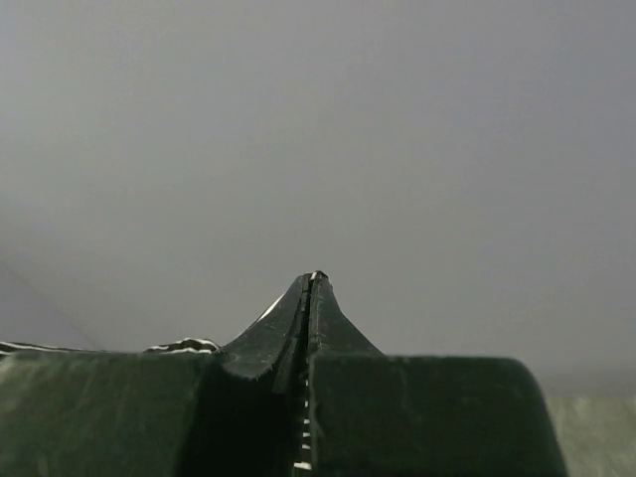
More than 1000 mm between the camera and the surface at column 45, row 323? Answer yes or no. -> No
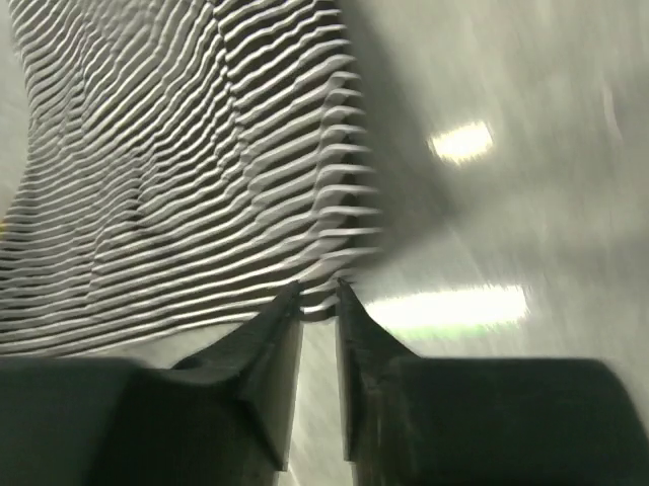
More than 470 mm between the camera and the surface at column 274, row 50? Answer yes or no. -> No
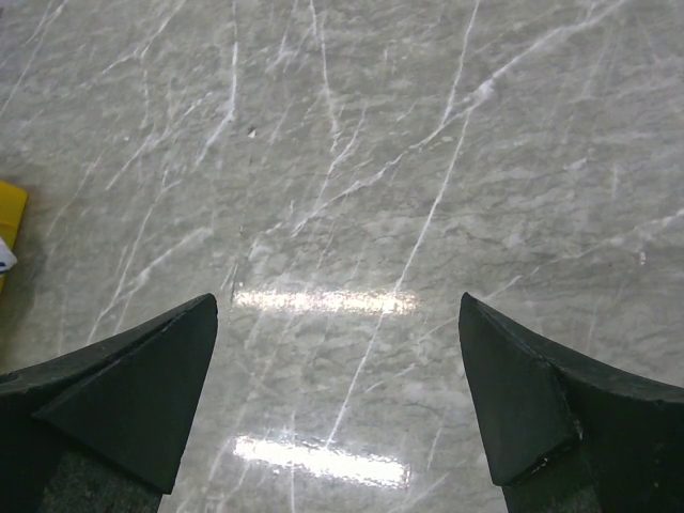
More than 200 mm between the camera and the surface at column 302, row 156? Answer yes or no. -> Yes
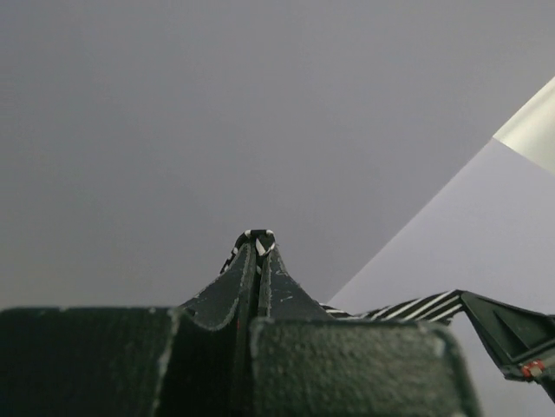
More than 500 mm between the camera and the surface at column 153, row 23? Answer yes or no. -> No
